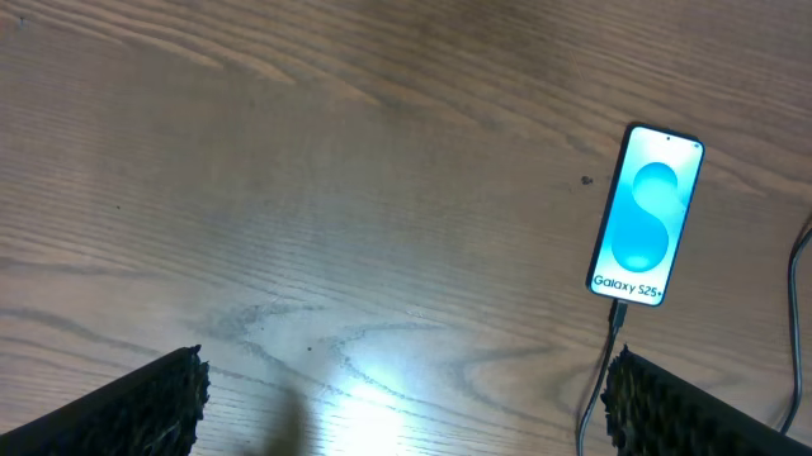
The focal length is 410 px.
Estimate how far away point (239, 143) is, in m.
0.346
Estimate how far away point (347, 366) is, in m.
0.372
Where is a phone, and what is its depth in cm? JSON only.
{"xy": [661, 157], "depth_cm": 37.2}
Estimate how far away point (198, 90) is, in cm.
33.9
